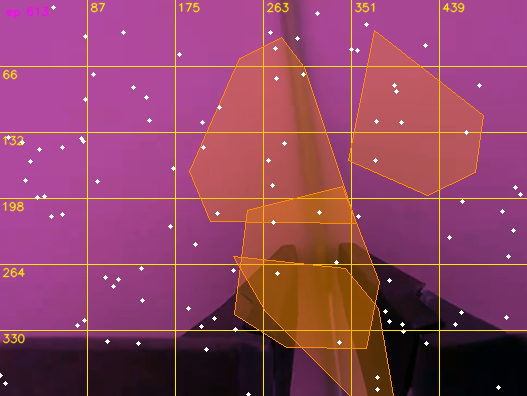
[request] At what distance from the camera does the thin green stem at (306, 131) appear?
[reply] 0.098 m
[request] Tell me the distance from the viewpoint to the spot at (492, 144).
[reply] 0.093 m
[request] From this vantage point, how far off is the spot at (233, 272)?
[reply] 0.103 m
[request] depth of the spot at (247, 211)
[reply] 0.102 m
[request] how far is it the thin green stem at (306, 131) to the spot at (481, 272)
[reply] 0.063 m
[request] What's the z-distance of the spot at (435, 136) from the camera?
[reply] 0.094 m
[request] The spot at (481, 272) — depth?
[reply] 0.095 m
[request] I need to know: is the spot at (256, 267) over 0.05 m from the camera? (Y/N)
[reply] Y
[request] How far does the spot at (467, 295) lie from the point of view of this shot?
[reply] 0.096 m
